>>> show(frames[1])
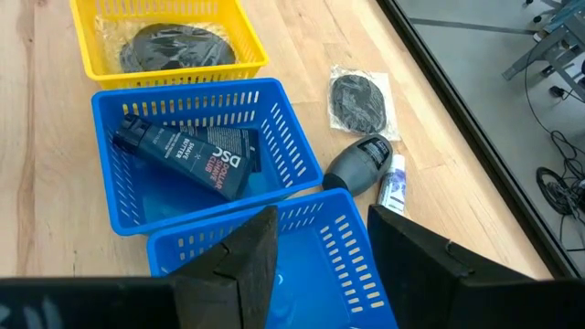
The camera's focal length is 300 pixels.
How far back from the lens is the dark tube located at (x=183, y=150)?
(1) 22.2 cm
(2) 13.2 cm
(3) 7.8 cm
1
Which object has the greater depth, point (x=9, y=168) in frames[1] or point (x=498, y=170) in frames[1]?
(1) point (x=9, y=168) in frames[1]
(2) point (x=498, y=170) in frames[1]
2
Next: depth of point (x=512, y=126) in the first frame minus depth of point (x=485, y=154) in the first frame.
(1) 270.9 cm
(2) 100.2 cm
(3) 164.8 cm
3
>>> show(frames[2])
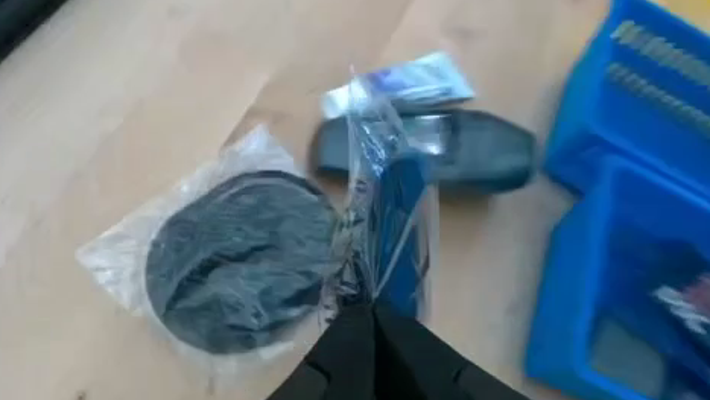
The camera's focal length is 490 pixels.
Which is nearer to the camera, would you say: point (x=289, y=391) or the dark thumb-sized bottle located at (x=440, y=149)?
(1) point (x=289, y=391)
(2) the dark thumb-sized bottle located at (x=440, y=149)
1
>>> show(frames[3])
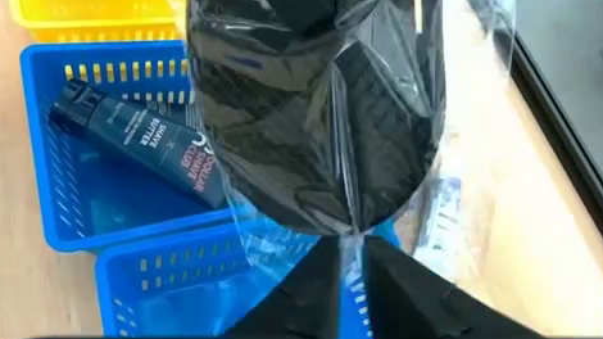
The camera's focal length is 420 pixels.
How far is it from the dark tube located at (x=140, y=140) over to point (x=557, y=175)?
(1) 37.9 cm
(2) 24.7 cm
1
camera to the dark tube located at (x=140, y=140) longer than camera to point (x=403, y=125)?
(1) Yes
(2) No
1
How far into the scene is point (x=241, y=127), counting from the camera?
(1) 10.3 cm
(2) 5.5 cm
1
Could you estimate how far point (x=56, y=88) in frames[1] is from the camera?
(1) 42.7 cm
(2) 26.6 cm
2
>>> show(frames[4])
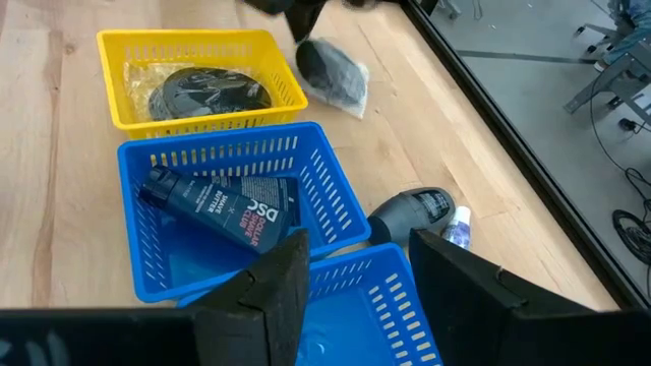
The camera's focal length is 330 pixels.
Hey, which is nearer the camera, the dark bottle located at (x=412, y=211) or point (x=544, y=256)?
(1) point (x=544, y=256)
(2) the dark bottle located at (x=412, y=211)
2
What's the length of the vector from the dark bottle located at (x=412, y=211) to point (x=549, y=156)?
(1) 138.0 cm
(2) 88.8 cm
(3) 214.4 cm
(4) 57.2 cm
3
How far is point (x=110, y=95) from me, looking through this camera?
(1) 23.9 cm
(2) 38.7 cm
1
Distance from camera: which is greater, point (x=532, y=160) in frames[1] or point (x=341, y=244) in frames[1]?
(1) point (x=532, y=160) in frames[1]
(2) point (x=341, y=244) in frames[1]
1
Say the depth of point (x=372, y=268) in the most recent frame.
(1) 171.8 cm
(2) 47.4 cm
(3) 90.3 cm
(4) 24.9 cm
4
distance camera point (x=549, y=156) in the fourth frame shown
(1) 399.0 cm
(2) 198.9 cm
2
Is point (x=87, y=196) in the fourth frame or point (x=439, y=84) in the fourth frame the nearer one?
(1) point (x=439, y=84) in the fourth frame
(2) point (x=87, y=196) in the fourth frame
2
